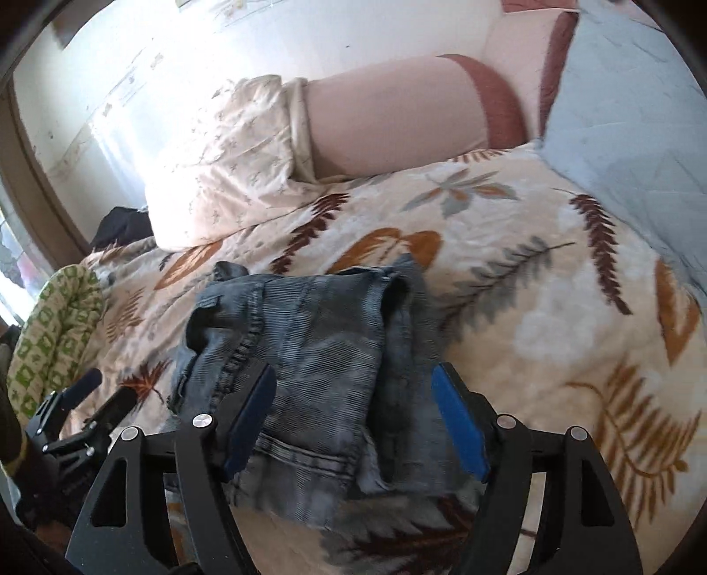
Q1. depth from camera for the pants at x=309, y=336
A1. 189 millimetres

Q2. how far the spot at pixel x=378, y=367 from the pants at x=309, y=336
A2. 53 millimetres

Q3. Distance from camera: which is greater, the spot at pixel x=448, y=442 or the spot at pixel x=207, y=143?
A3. the spot at pixel x=207, y=143

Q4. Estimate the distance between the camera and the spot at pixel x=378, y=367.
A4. 174 millimetres

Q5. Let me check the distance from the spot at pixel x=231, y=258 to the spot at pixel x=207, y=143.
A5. 256 millimetres

